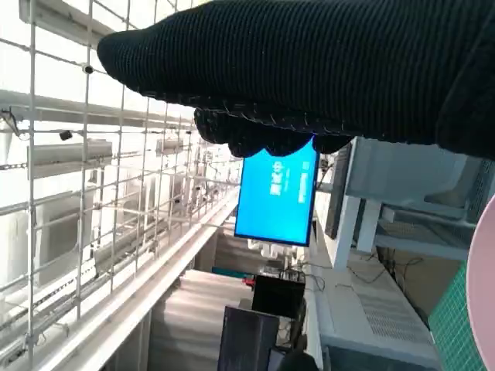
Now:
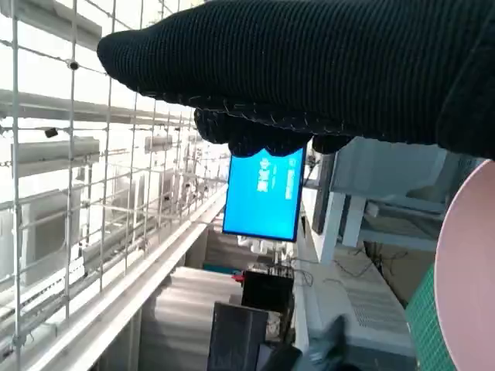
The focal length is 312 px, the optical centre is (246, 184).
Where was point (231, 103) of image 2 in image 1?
on the gripper
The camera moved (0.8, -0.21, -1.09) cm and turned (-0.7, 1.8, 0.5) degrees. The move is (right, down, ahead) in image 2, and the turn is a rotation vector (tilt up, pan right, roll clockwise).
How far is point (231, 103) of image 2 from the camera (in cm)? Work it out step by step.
Same point in image 1: it moves with the camera, so can't triangulate
Estimated depth ≈ 6.9 cm
